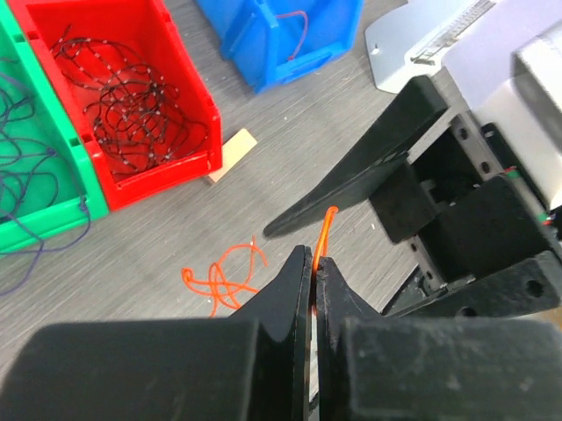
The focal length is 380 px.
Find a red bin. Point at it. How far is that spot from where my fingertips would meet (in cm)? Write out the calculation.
Where the fingertips would meet: pixel (313, 258), depth: about 14.9 cm
Red bin: pixel (108, 47), depth: about 39.6 cm
Forward = object depth - fingertip depth = 39.6 - 14.9 = 24.7 cm
Right of the fingertips: about -22.1 cm
Down from the fingertips: about -19.1 cm
Distance = sqrt(forward^2 + right^2 + down^2) = sqrt(24.7^2 + (-22.1)^2 + (-19.1)^2) = 38.3 cm
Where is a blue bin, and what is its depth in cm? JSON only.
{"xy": [260, 26], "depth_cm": 39.9}
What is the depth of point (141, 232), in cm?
38.7
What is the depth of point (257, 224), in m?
0.46
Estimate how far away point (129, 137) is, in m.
0.39
